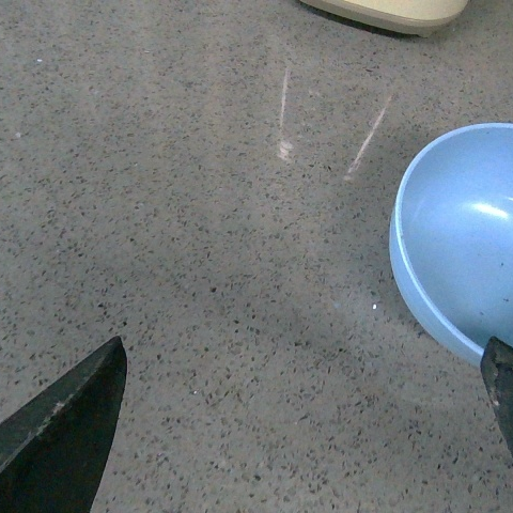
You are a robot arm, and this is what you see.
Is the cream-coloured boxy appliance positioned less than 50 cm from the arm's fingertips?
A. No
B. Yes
B.
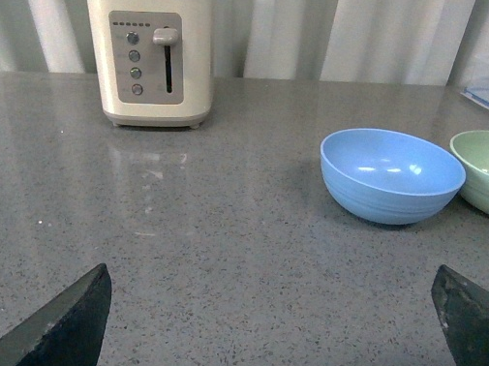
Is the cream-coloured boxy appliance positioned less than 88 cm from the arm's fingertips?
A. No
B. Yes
B.
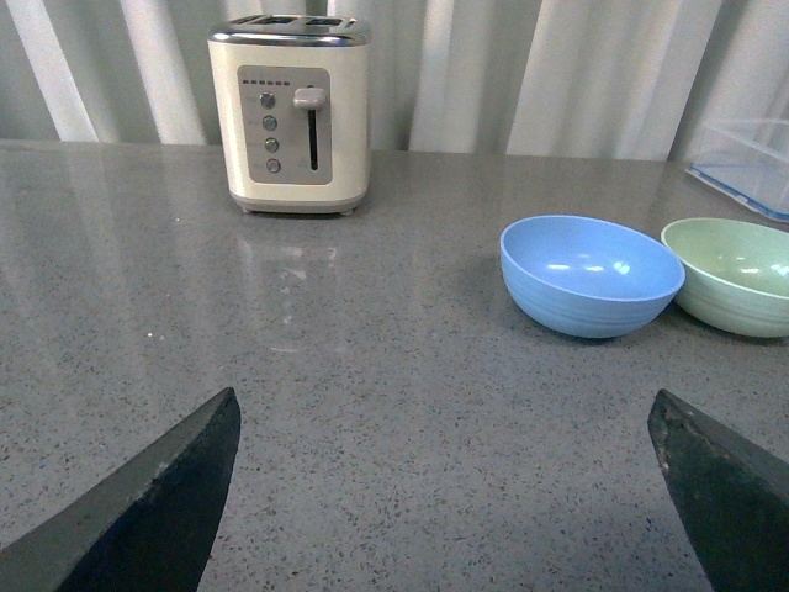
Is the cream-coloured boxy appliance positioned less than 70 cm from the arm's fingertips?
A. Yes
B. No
A.
